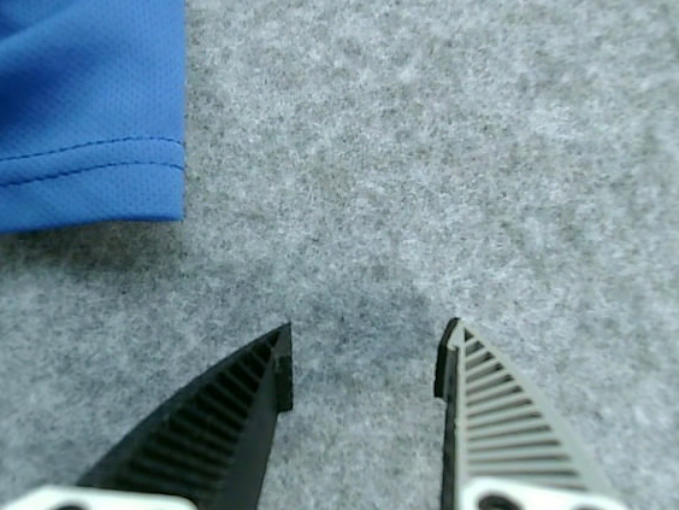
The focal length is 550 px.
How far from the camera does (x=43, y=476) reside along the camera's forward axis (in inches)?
5.28

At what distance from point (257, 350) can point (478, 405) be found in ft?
0.160

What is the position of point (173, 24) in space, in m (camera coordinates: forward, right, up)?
(0.126, -0.039, 0.053)

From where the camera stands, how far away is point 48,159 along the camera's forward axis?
0.402ft

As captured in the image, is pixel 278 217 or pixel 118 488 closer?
pixel 118 488

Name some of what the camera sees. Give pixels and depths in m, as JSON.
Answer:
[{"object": "blue hem", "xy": [60, 151], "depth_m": 0.123}]

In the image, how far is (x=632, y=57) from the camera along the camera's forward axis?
14.2 cm

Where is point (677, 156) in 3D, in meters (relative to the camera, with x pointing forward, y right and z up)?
(0.142, 0.085, 0.025)

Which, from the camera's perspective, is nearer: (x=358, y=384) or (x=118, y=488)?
(x=118, y=488)

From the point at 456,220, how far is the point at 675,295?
58 millimetres

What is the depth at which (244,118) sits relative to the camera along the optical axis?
0.139m

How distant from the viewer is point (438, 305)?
0.140 m

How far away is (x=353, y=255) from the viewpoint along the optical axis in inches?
5.49

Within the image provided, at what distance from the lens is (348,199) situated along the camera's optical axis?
0.458 feet

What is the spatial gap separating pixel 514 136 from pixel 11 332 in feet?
0.446

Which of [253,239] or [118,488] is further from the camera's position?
[253,239]

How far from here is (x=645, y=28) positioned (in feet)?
0.466

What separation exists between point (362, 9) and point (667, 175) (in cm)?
8.8
